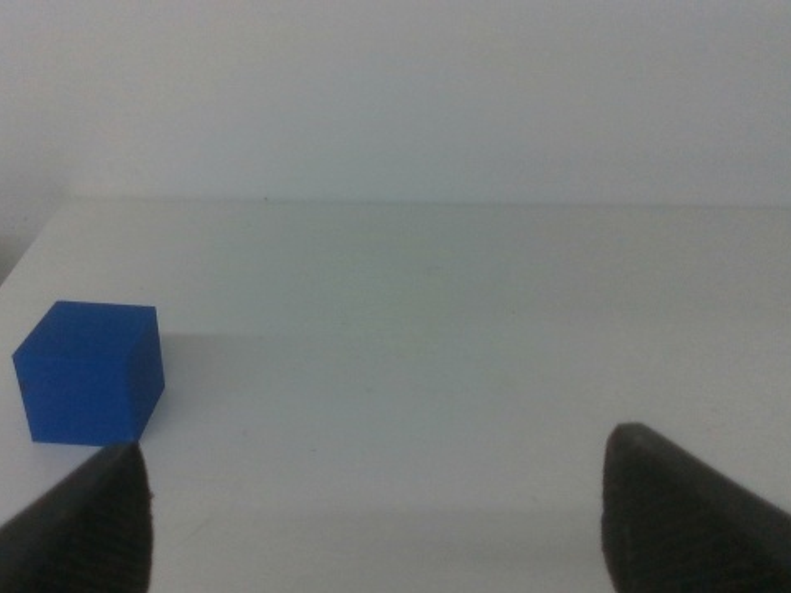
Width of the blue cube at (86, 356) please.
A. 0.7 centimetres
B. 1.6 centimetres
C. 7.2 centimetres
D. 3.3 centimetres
C
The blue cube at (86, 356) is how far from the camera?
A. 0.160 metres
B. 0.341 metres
B
